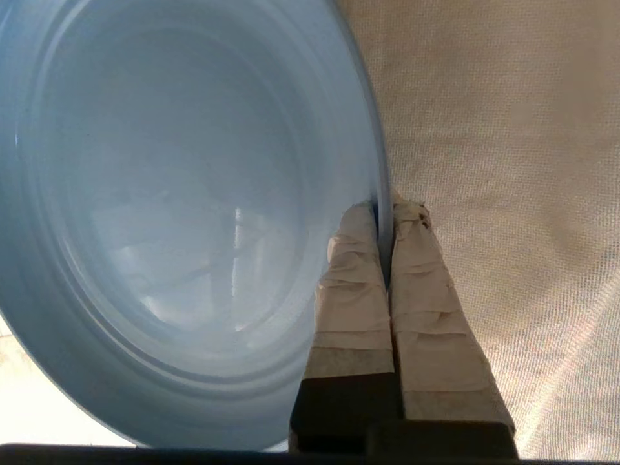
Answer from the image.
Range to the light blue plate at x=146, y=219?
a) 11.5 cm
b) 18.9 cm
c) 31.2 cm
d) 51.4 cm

b)

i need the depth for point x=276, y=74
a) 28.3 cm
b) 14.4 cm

b)

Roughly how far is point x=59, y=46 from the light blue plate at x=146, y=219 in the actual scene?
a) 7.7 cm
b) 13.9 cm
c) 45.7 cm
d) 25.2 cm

a)

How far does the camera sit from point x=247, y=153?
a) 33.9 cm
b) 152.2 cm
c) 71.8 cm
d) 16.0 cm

d)

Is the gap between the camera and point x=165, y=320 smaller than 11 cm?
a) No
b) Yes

a)

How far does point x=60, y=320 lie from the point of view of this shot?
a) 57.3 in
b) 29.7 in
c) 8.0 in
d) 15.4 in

c)

